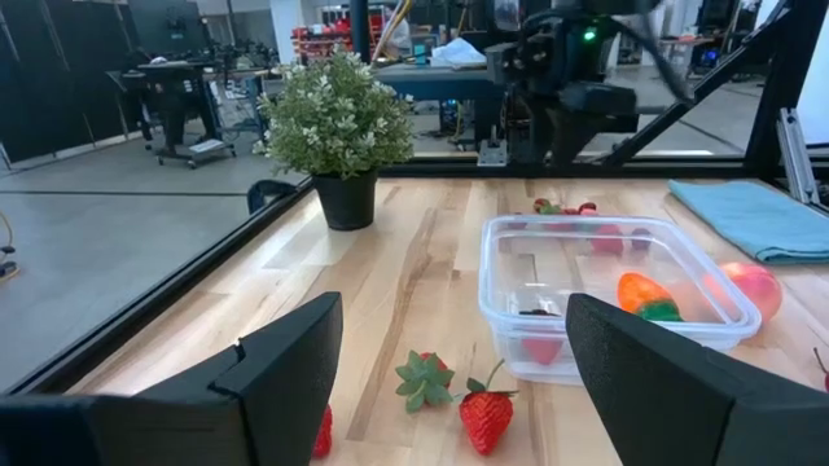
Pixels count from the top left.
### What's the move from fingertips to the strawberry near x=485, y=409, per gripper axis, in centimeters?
right 3.0 cm, then down 13.0 cm, then forward 10.7 cm

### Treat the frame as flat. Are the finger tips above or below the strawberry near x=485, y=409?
above

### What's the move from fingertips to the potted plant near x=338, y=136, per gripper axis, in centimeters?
left 10.0 cm, then up 0.1 cm, then forward 38.2 cm

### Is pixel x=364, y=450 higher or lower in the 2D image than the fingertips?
lower

